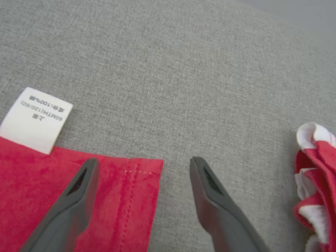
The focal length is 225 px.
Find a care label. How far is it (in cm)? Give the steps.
Pixel: (35, 119)
Edge pixels: (23, 145), (46, 93)
Apparent size = √((46 − 23)² + (145 − 93)²) = 57 px
True size ≈ 2.8 cm
Depth = focal length × true size ÷ apparent size = 225 × 2.8 ÷ 57 = 11.1 cm
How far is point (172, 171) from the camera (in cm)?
12.6
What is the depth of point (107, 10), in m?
0.167
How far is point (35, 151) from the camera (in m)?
0.110
